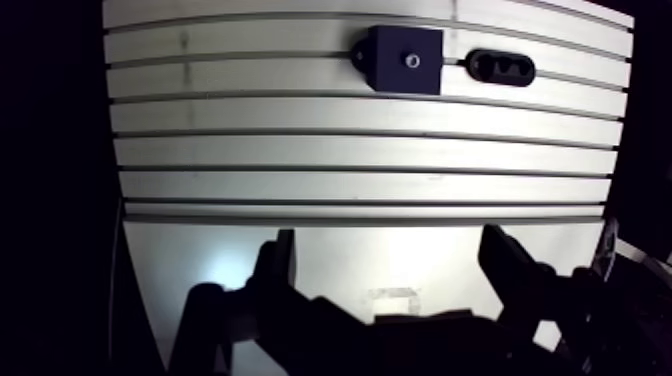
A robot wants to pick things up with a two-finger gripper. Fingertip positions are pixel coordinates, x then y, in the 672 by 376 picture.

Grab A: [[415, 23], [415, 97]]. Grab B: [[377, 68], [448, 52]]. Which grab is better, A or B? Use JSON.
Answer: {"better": "A", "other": "finger_hits_object"}

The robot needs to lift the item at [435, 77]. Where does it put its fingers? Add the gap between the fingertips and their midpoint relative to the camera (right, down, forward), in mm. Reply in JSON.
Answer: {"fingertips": [[394, 97], [396, 20]], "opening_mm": 90, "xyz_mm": [85, -151, 414]}

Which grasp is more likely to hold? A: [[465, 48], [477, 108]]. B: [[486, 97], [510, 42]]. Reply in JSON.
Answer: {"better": "B", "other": "slips"}

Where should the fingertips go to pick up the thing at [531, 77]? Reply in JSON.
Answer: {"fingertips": [[502, 91], [505, 48]]}

